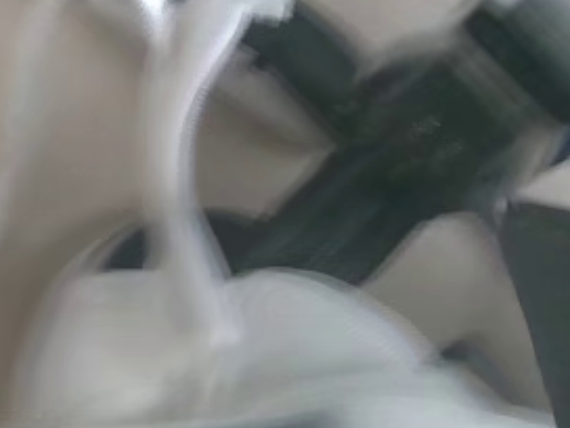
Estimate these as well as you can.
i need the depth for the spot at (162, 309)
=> ~15.9 cm
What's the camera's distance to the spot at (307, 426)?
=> ~14.5 cm
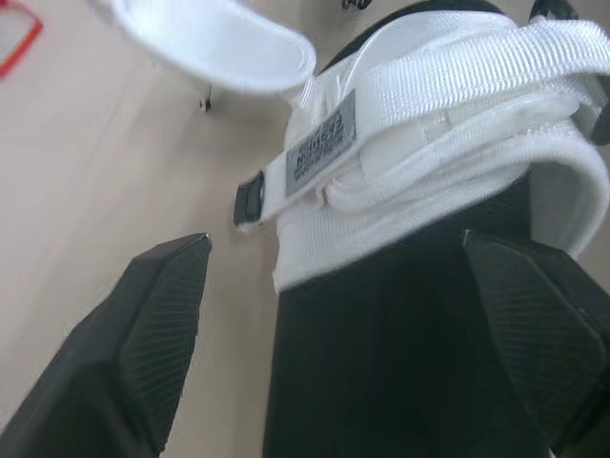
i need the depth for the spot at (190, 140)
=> ~22.4 cm
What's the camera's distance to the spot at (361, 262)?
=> ~11.8 cm
